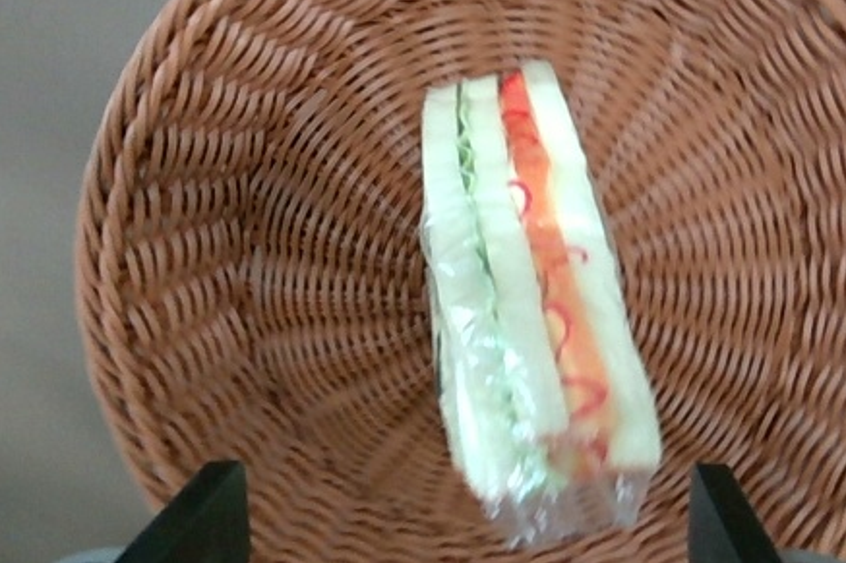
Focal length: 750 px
Hey, how wide's the sandwich? About 54mm.
Measure how far the sandwich at pixel (529, 293) and the basket at pixel (796, 165) are from each other. About 136mm.
